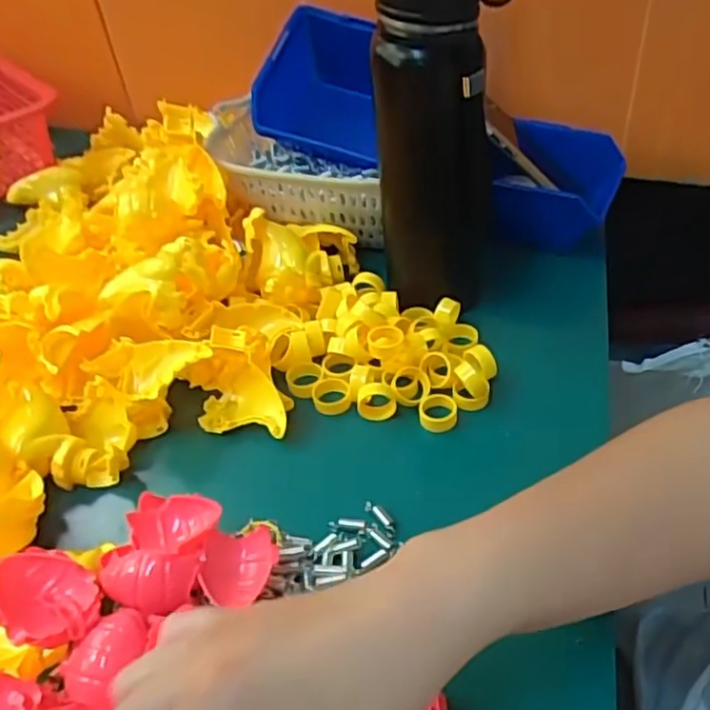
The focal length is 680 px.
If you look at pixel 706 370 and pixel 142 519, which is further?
pixel 706 370

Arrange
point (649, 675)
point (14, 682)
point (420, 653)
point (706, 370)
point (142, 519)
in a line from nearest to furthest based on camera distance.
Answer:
point (420, 653) → point (14, 682) → point (142, 519) → point (649, 675) → point (706, 370)

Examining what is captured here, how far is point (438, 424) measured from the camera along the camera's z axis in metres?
0.442

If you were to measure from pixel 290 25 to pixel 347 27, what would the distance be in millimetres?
49

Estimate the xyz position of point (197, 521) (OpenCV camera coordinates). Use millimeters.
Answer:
(-80, 91, 372)

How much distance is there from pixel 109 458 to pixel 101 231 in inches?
7.78

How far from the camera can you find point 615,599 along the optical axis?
289 millimetres

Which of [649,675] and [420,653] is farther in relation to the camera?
[649,675]

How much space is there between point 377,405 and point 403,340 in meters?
0.050

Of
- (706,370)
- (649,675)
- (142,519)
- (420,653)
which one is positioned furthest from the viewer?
(706,370)

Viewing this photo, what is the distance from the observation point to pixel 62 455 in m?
0.433

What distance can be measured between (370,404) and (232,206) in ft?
0.845

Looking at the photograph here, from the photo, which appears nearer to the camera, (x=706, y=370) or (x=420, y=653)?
(x=420, y=653)

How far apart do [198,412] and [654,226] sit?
737 millimetres

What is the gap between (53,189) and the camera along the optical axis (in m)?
0.670

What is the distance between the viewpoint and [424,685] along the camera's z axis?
0.224 meters

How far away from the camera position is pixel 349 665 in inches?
8.62

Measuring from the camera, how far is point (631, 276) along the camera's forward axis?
998mm

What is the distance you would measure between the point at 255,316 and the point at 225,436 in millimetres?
94

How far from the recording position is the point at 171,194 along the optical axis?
57.6cm

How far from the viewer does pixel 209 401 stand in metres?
0.475

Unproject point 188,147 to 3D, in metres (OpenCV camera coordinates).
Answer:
(-0.118, -0.150, 0.576)

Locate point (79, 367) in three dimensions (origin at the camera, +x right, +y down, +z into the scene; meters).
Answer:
(-0.166, 0.014, 0.465)
